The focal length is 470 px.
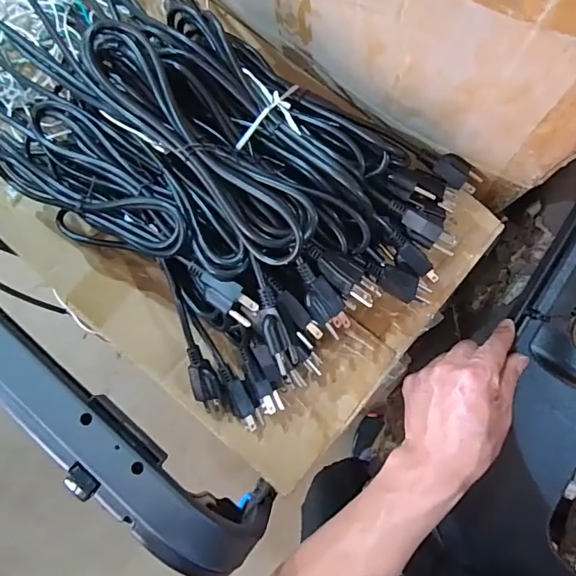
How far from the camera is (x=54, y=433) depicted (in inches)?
13.65

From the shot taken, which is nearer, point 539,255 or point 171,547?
point 171,547

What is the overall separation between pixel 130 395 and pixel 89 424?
3.702 ft

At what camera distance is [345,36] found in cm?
38.0

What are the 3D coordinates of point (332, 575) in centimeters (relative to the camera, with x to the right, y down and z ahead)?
(3.6, 22.3, 38.5)

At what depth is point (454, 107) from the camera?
0.370 m

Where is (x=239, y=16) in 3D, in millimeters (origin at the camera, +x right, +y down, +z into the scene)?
(-52, -291, 487)

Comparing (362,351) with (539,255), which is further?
(539,255)

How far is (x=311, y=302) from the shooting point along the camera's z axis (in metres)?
0.383

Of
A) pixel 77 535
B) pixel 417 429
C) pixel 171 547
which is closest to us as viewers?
pixel 171 547

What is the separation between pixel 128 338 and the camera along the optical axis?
1.597 ft

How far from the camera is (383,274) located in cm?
40.6

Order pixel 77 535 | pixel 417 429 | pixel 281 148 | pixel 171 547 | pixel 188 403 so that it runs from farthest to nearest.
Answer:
pixel 77 535 → pixel 188 403 → pixel 417 429 → pixel 281 148 → pixel 171 547

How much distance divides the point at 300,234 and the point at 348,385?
182mm

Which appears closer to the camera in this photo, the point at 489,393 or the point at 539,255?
the point at 489,393

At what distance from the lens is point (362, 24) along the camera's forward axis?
0.351m

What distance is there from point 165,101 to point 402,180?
203 millimetres

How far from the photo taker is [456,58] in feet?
1.038

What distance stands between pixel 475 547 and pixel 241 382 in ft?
0.963

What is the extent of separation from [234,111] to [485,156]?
0.227 meters

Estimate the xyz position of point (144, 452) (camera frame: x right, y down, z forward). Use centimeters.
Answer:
(-10.1, 11.6, 34.8)

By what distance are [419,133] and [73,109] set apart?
1.037 ft

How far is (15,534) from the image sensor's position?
4.887ft
